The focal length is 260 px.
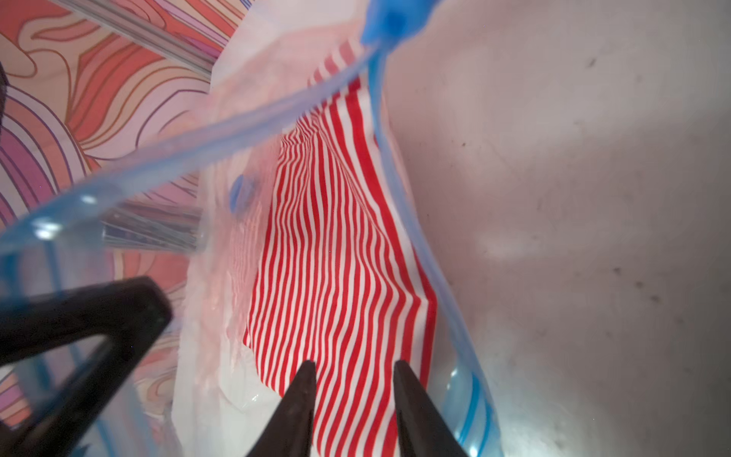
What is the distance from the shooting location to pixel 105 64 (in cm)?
49.7

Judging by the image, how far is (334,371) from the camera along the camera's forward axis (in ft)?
0.56

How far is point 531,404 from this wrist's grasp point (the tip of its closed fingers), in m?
0.07

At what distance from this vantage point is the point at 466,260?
0.13 meters

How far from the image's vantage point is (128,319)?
0.09m

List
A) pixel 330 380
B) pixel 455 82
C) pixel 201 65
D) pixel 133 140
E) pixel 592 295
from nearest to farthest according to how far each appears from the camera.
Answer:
pixel 592 295 < pixel 455 82 < pixel 330 380 < pixel 133 140 < pixel 201 65

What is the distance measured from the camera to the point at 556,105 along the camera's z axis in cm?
10.8

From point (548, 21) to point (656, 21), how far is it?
1.41 inches

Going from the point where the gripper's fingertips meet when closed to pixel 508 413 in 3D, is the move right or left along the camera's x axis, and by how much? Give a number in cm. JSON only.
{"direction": "right", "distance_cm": 6.5}

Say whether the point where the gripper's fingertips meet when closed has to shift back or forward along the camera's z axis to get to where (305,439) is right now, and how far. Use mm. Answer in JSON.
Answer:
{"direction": "back", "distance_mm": 24}

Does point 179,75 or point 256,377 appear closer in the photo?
point 256,377

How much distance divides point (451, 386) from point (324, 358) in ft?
0.29

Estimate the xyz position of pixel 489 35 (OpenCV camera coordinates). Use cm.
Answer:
(7.0, -9.2, 13.1)

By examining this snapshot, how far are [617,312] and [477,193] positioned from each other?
6.5 cm

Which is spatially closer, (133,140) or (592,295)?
(592,295)

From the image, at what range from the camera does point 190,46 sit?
57.4 centimetres

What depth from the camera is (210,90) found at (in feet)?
1.91

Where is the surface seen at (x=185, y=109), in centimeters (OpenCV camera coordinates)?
(-38.7, -25.3, 58.6)

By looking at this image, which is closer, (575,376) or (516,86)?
(575,376)

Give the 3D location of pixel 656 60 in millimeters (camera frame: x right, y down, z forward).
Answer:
(105, -54, 89)

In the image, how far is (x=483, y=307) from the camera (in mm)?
120

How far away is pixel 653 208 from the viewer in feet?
0.28

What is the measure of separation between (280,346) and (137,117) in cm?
58.6

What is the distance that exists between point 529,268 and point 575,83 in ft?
0.24

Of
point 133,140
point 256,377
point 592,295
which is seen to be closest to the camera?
point 592,295

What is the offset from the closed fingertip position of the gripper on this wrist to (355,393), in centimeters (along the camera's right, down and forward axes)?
(0.0, 4.4, 6.3)

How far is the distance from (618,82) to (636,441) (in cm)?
11.5
